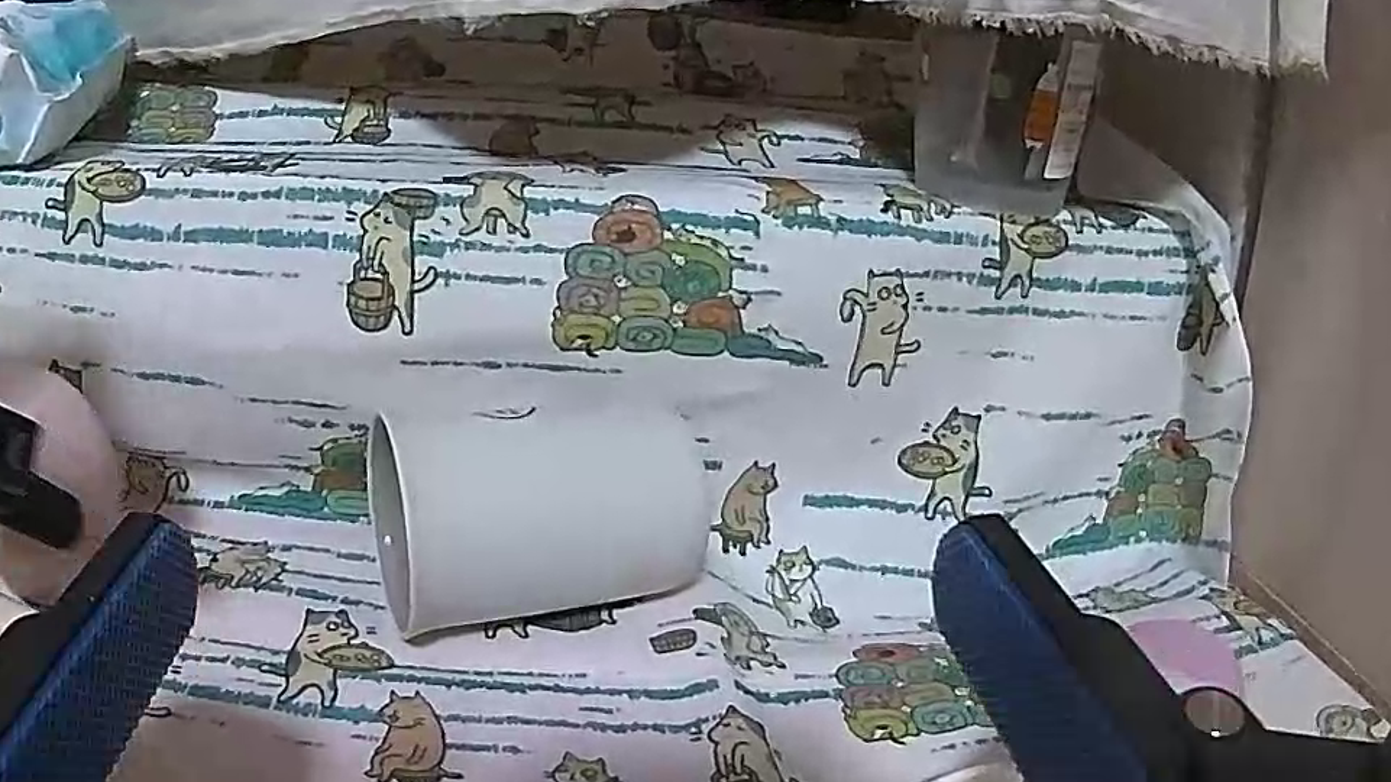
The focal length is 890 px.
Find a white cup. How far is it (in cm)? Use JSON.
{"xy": [547, 510], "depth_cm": 28.8}
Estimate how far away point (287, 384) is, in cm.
34.2
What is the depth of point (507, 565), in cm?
28.1
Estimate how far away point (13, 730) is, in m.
0.063
